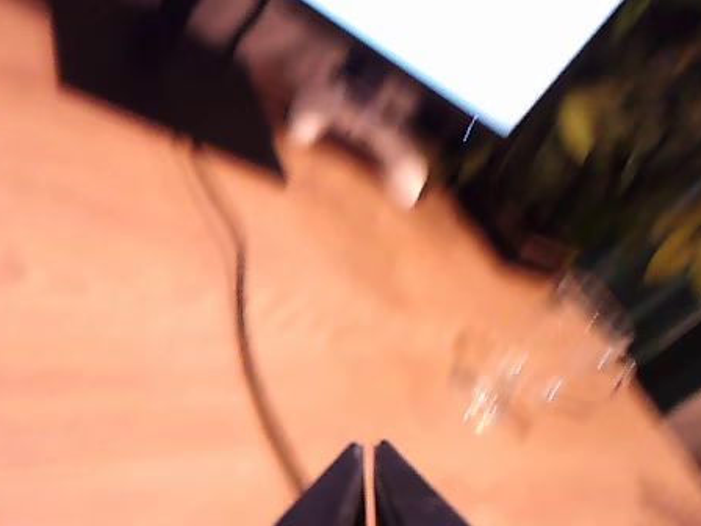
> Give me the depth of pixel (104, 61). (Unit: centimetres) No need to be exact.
49 cm.
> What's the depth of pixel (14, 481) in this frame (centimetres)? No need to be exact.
25 cm.
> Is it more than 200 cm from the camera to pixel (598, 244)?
No.
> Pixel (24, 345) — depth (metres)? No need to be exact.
0.30 m.
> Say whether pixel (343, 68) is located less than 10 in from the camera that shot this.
No.
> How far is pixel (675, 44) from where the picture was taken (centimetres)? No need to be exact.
68 cm.
